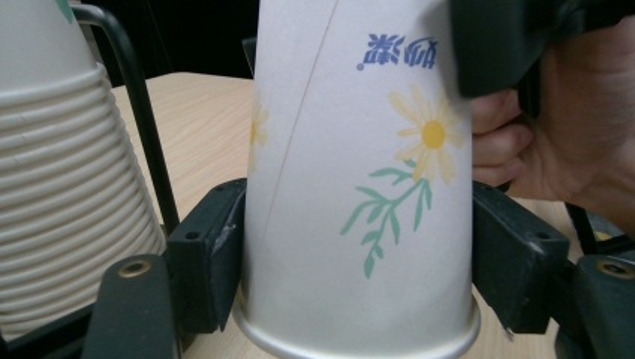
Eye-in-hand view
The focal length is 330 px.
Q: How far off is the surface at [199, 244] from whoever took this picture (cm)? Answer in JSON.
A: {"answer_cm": 6.2}
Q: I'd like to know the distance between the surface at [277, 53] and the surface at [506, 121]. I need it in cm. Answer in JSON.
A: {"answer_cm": 13.6}
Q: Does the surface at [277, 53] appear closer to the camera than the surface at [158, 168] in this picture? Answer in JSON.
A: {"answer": true}
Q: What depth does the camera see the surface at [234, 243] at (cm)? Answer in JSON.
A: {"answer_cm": 7.2}
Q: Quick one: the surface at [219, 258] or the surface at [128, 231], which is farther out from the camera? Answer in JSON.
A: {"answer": "surface at [128, 231]"}
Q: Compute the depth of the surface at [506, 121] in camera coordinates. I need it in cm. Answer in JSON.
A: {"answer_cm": 15.5}
